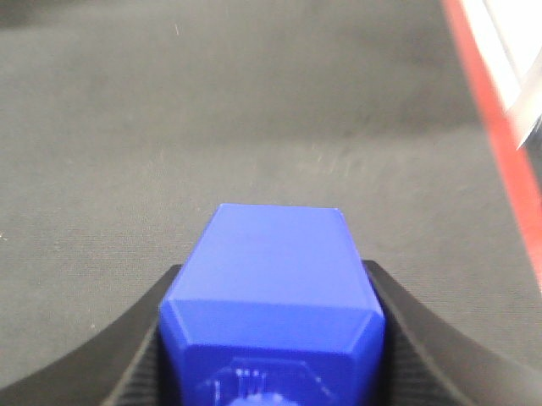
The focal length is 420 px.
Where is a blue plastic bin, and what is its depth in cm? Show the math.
Position in the image: (273, 288)
Endpoints: (161, 304), (380, 304)
Span in pixels = 380 - 161 = 219 px
Actual span ≈ 4.7 cm
Depth = focal length · actual span / span in pixels = 420 · 4.7 / 219 = 9.0 cm
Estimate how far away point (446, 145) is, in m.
0.547
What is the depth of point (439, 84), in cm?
61.6
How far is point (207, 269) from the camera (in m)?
0.102
